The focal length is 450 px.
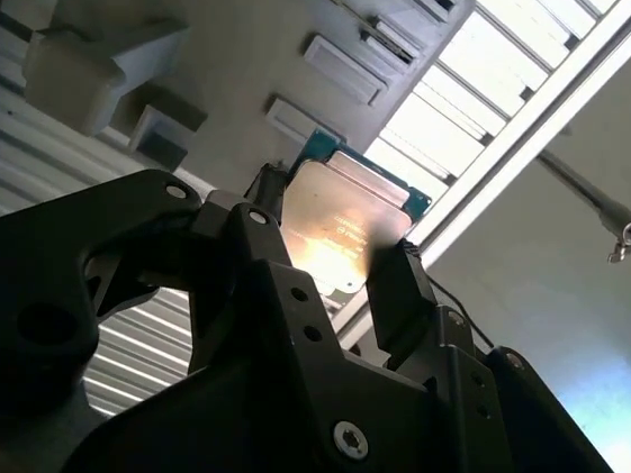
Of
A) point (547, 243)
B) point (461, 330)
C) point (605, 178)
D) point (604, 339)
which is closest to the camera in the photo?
point (461, 330)

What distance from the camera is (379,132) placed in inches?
12.51

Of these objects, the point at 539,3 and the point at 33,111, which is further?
the point at 33,111

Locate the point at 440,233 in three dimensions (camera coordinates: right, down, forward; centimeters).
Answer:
(10.4, -0.3, 36.8)

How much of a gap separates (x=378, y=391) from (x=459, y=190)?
0.294 m

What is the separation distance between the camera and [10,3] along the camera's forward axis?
28.3 centimetres

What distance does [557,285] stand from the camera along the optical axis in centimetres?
142.4

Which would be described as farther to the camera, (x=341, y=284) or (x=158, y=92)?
(x=158, y=92)

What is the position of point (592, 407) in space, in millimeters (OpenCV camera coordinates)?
(1102, 682, 1736)

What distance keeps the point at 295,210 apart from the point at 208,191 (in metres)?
0.227

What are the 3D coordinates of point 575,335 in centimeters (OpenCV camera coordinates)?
(91.5, 34.9, 153.9)

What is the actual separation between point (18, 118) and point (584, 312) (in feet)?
5.430

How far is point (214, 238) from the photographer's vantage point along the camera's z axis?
0.103 meters

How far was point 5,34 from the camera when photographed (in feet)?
0.960

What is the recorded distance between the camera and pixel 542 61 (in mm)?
300

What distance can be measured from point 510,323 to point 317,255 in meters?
1.548

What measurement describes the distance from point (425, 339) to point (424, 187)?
0.253 m

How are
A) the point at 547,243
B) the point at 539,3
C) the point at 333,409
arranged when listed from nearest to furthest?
the point at 333,409 → the point at 539,3 → the point at 547,243

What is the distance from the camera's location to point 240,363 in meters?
0.078

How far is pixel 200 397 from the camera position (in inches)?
2.68

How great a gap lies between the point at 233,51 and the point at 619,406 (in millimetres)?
2080

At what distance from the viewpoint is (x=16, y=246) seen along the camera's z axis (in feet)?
0.230
